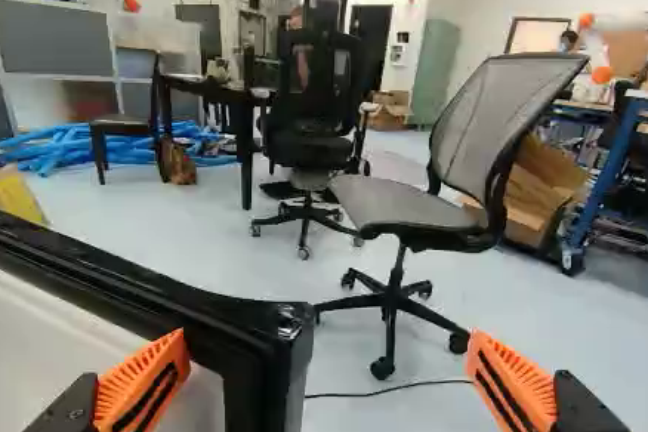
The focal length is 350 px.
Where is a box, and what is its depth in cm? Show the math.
Pixel: (545, 181)
Edge pixels: (512, 239), (560, 151)
Size in the image = sqrt((560 - 512)^2 + (239 - 151)^2) = 100 px
Actual size: about 61.4 cm
Distance = focal length * actual size / size in the image = 350 * 61.4 / 100 = 214.9 cm
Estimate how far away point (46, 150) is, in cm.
273.5
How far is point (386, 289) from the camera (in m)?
1.434
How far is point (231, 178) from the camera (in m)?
3.144
